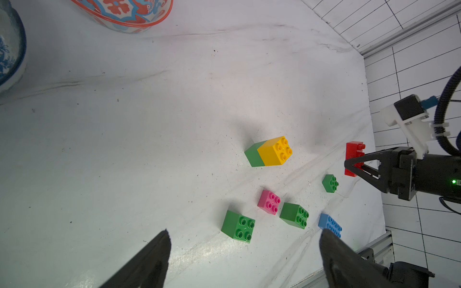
**Question:** In the left-right direction, how far is the patterned bowl at 128,16 from the fingers (m)? Return JSON. Positive means left.
**Answer:** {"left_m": 0.15}

**Question:** Is the pink cube at 269,201 less than 0.4 meters from where the fingers end? Return JSON.
**Answer:** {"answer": true}

**Question:** Would a 0.04 meters advance of the TCP along its approach vector fall short of the green cube at 237,225? Return JSON.
**Answer:** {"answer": true}

**Question:** Is the yellow cube at 274,151 inside 0.3 meters of the manipulator's finger tips? Return JSON.
**Answer:** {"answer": true}

**Question:** What's the left-right separation from the fingertips to the blue brick at 327,223 (m)? Return JSON. Count left as positive.
**Answer:** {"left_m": -0.21}

**Question:** What is the up/down distance the TCP must travel in the tool frame to align with the patterned bowl at 128,16 (m)? Return JSON. Positive means down.
**Answer:** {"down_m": -0.13}

